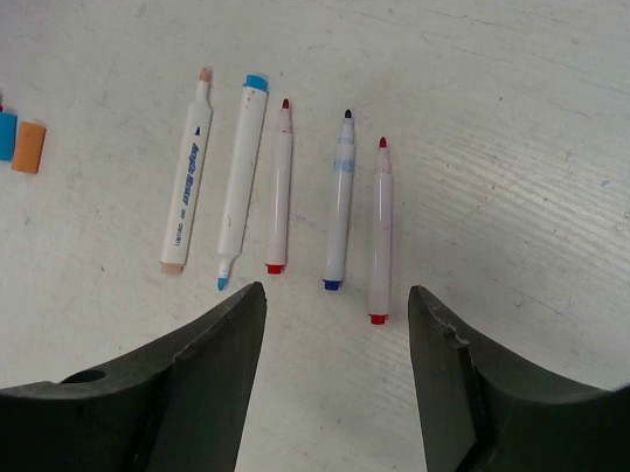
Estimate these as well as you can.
Is 4 cm more than the distance from the fingertips to the thin white pen barrel seen at (282, 152)? -> No
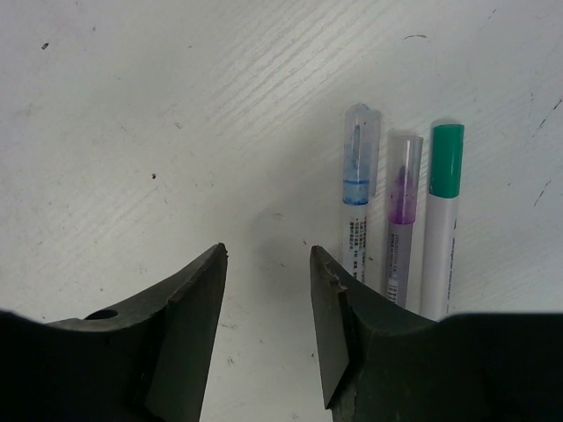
Is 11 cm more than the distance from the fingertips to the thin glossy white pen barrel seen at (442, 200)? -> Yes
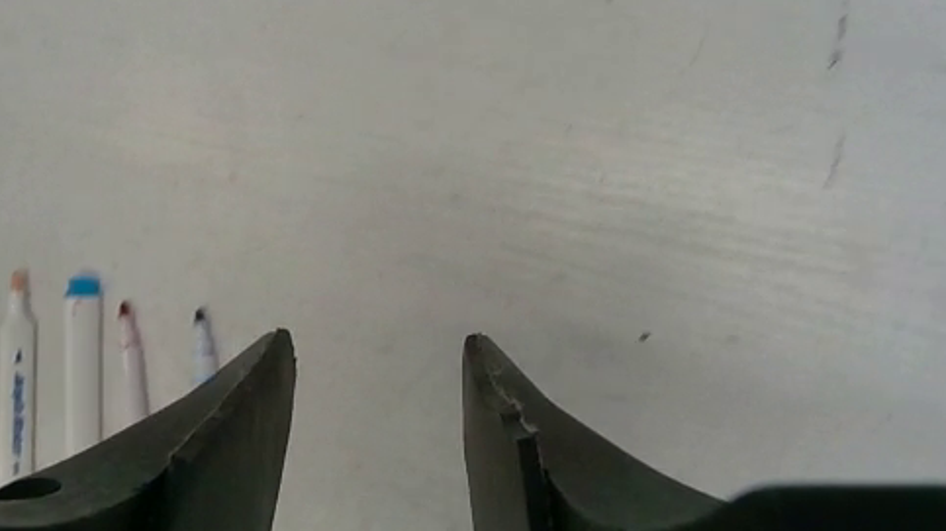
Is 10 cm more than the distance from the fingertips to the white pen seen at (130, 339)? -> No
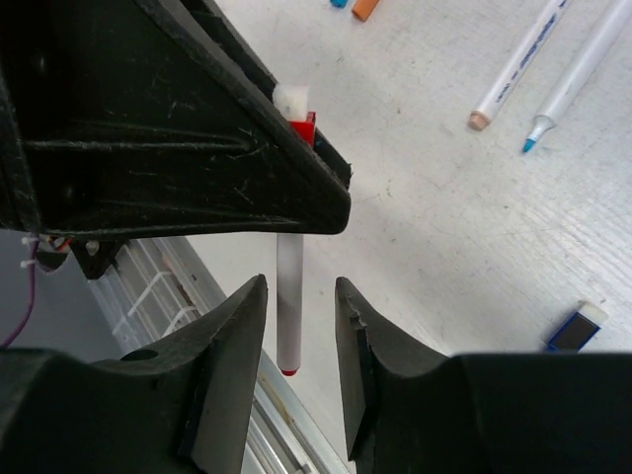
Is 40 cm more than the distance from the fingertips to the thin white pen seen at (486, 111)? -> Yes
